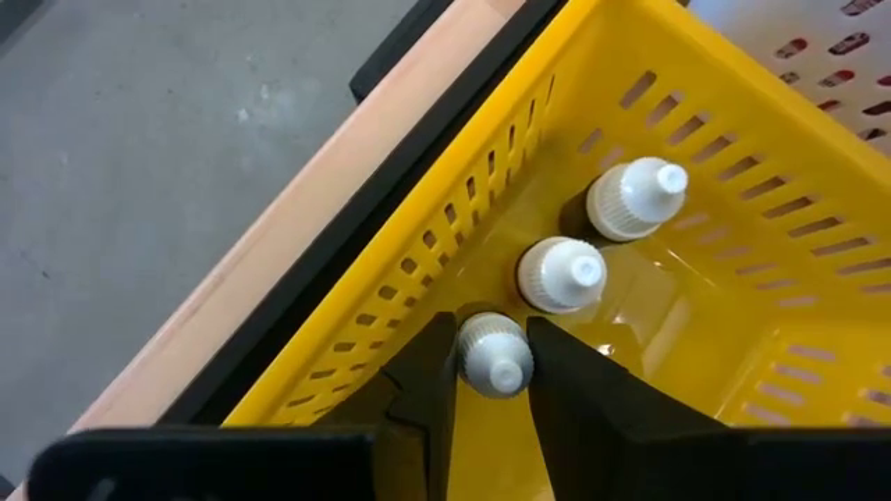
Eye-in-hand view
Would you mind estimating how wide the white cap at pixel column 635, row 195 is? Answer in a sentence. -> Width-wise, the white cap at pixel column 635, row 195 comes in at 0.015 metres.
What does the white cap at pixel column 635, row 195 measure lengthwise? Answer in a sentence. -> The actual length of the white cap at pixel column 635, row 195 is close to 0.022 metres.
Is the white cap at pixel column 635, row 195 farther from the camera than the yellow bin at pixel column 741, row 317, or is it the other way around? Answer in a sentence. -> Of the white cap at pixel column 635, row 195 and the yellow bin at pixel column 741, row 317, the more remote from the camera is the yellow bin.
